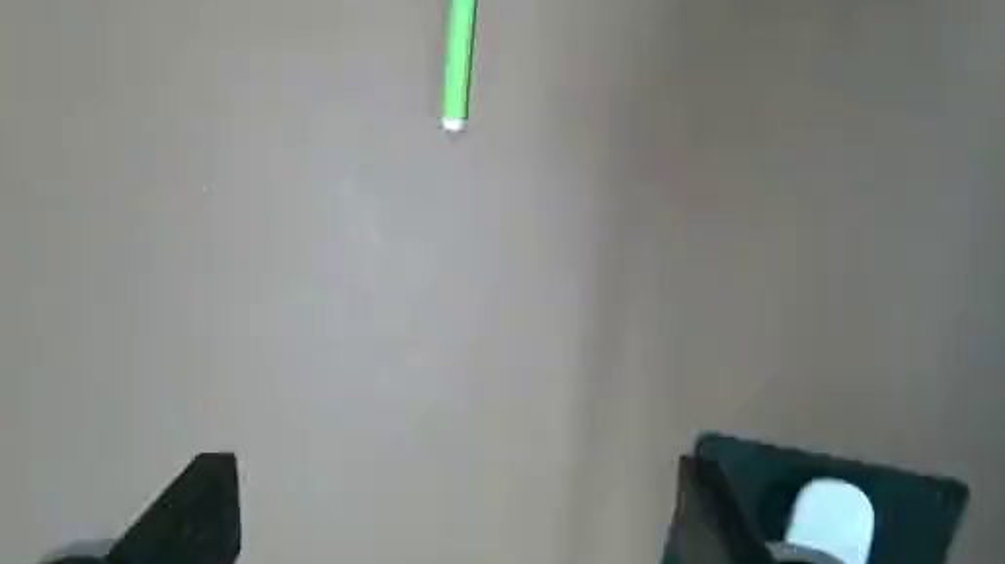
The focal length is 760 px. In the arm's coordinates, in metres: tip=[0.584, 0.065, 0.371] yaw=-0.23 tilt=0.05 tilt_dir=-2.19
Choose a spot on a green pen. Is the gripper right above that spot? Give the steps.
Green pen: pixel (457, 59)
Where the gripper would land: (510, 200)
Offset right in the image ≈ -0.034 m
Offset up in the image ≈ 0.096 m
Image right, in the arm's axes = (cos(yaw), sin(yaw)) = (cos(-0.23), sin(-0.23)) = (0.974, -0.228)
Image up, in the arm's axes = (-sin(yaw), cos(yaw)) = (0.228, 0.974)
Move = offset right × image right + offset up × image up = -0.034 × (0.974, -0.228) + 0.096 × (0.228, 0.974) = (-0.011, 0.101) m
New position = tip + move = (0.584, 0.065) + (-0.011, 0.101) = (0.573, 0.166) m
Distance to move = √((-0.011)² + 0.101²) = 0.102 m
Lined up (within 0.02 m)? 0.102 ≥ 0.02, so no
